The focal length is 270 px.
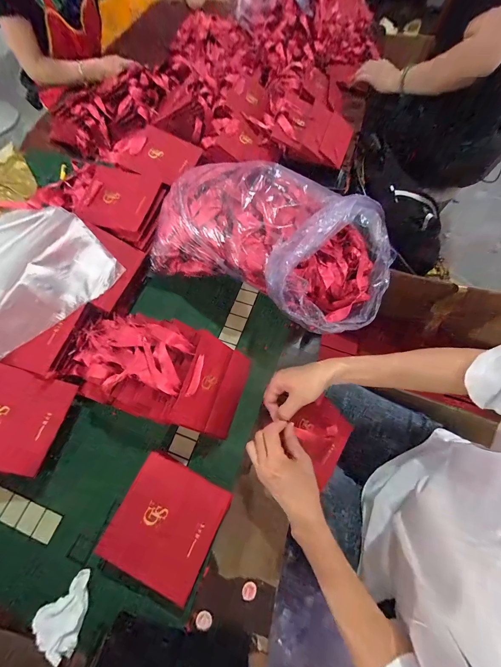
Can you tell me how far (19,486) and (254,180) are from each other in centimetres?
62.6

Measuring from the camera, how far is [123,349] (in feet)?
1.411

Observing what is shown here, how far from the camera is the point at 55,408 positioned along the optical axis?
17.40 inches

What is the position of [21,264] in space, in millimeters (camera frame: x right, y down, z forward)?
(-388, -116, 464)

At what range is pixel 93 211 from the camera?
1.750ft

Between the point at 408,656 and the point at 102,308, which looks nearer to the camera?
the point at 408,656

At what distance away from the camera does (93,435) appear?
18.65 inches

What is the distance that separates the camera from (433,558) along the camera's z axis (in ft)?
0.892

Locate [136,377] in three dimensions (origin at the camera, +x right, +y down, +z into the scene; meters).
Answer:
(-0.167, 0.065, 0.402)

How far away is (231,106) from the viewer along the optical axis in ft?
2.139

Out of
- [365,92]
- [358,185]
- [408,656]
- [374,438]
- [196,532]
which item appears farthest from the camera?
[365,92]

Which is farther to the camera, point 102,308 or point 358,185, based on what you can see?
point 358,185

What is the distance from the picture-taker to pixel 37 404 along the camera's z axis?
1.414 feet

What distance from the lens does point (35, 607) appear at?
37.0 cm

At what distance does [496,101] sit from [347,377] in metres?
1.033

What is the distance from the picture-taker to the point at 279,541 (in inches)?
16.43

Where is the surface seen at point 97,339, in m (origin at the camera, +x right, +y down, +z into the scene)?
(-0.256, 0.010, 0.457)

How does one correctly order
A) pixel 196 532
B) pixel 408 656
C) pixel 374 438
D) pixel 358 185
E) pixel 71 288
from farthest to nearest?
pixel 358 185 → pixel 374 438 → pixel 71 288 → pixel 196 532 → pixel 408 656

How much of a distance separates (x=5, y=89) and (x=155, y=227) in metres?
2.052

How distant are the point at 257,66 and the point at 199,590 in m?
1.306

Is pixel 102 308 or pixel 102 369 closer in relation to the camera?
pixel 102 369

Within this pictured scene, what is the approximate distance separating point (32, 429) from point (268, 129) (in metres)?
0.777

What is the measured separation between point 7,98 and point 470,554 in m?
2.665
